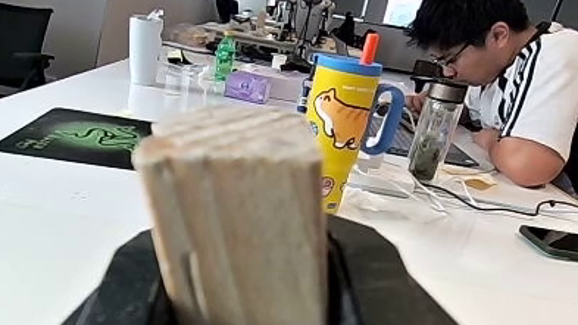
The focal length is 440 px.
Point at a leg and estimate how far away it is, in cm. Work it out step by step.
Location: (247, 300)
Opposite edges: (178, 321), (326, 307)
Size in pixels = sqrt((326 - 178)^2 + (321 - 307)^2) = 149 px
Real size ≈ 2.3 cm
Distance from the camera = focal length * real size / size in pixels = 440 * 2.3 / 149 = 6.8 cm
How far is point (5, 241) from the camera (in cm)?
42.8
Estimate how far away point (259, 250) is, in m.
0.06
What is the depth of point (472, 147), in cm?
108.4
